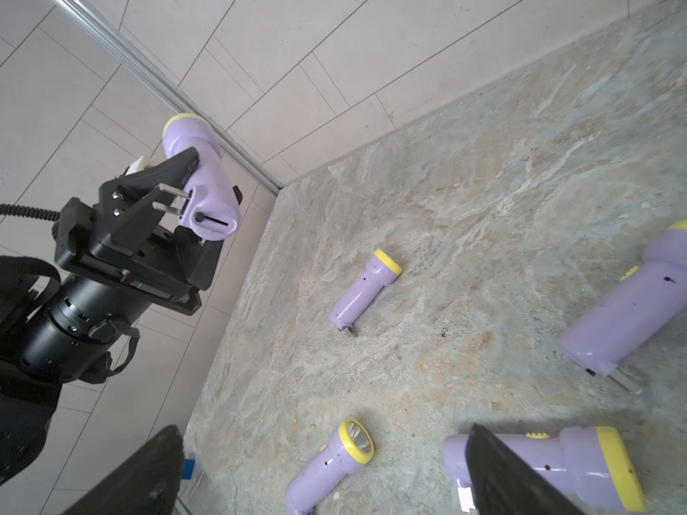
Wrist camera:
Give me the direct distance from the spot at (498, 211) to the spot at (631, 304). In centimetres, please. 17.2
What's the distance from my viewpoint to the spot at (498, 211), in centimetres? 38.2
What's the distance to the spot at (353, 43) from the camera position, in centimetres? 51.0
Depth comparison between the spot at (631, 304) and the spot at (37, 54): which is farther? spot at (37, 54)
